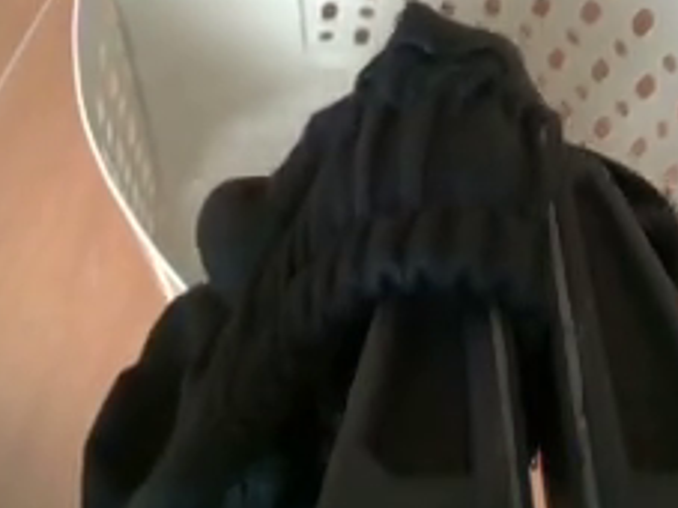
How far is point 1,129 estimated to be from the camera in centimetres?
85.1

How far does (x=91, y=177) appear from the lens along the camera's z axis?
2.777ft

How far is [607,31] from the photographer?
2.206ft

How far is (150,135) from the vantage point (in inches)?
27.45

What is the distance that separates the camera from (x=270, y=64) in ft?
2.685

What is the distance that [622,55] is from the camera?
2.207 feet

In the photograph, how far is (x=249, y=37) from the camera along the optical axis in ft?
2.528
